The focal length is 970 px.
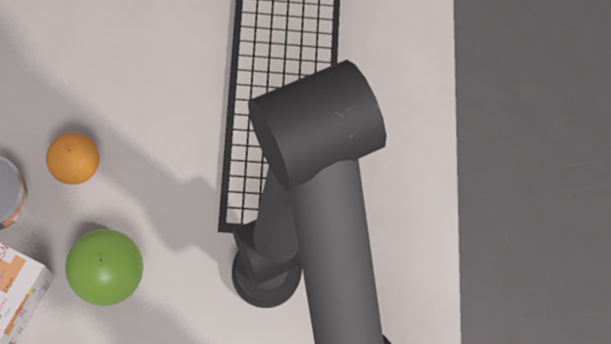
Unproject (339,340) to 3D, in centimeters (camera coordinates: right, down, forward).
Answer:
(2.2, 10.7, 61.7)

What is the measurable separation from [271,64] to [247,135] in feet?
0.308

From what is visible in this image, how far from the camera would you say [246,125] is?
114.3 cm

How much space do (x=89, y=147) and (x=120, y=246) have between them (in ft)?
0.418

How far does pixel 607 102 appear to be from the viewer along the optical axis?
1925 mm

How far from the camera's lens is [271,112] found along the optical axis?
560 millimetres

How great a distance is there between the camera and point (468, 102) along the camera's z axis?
6.225ft

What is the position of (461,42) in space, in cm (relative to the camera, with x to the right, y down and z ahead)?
(31.2, -25.9, 193.2)

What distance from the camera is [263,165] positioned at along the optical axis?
44.68 inches

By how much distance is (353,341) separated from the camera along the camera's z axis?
0.616m

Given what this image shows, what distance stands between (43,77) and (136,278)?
284 mm

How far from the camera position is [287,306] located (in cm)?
110.6

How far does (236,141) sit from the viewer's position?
1137 millimetres

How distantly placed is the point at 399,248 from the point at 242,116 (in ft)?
0.797

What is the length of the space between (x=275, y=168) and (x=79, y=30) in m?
0.658

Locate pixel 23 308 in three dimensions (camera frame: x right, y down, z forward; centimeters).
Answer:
(-29.9, 14.5, 102.6)

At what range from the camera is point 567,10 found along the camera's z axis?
1.974 metres
